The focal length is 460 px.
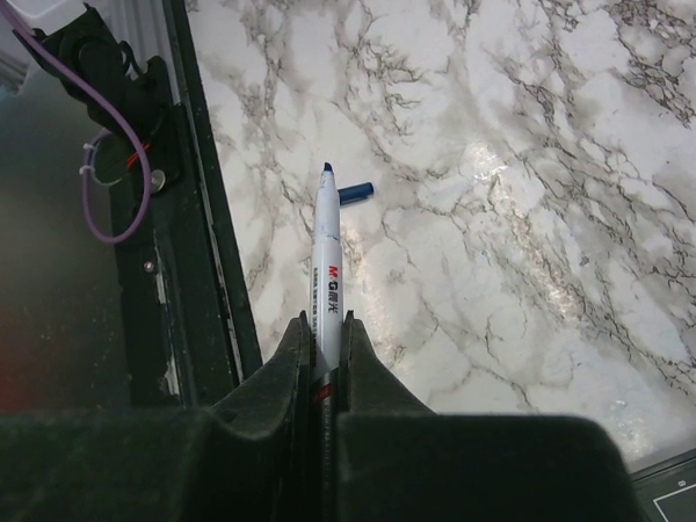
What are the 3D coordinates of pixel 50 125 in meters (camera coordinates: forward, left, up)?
(0.665, 0.435, 0.197)

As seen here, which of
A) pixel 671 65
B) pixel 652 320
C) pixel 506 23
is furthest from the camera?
pixel 506 23

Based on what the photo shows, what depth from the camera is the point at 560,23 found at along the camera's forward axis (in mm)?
378

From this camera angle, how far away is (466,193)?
372 millimetres

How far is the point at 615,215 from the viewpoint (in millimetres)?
321

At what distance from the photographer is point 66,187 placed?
60.6 centimetres

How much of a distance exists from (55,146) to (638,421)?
2.453 ft

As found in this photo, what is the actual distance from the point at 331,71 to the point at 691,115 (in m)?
0.31

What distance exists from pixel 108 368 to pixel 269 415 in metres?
0.49

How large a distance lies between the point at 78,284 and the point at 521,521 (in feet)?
2.02

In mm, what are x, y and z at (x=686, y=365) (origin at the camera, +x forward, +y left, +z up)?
(280, -212, -66)

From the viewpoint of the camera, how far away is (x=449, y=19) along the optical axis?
1.397 ft

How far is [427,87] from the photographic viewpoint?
41.5 cm

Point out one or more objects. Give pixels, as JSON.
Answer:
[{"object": "marker", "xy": [323, 256]}]

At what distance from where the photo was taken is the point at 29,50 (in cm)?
44.2

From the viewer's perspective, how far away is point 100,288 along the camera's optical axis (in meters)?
0.52

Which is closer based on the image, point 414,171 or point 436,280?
point 436,280

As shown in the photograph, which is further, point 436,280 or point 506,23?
point 506,23
